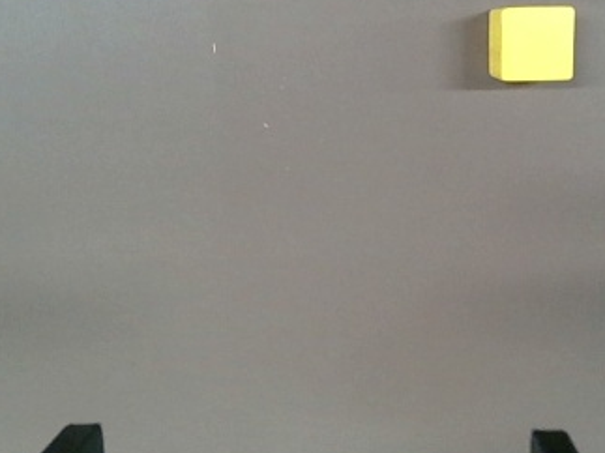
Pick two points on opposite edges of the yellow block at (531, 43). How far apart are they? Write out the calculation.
True size ≈ 5.0 cm
Opposite edges: (531, 6), (531, 81)
Size in the image = 81 - 6 = 75 px
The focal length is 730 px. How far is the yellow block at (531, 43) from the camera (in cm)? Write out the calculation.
Depth = focal length * true size / size in the image = 730 * 5.0 / 75 = 48.7 cm
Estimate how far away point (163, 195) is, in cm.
55.8
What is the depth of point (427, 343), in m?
0.587
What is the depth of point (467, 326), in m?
0.584
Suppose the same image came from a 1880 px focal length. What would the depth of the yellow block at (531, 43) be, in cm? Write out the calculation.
Depth = focal length * true size / size in the image = 1880 * 5.0 / 75 = 125.3 cm
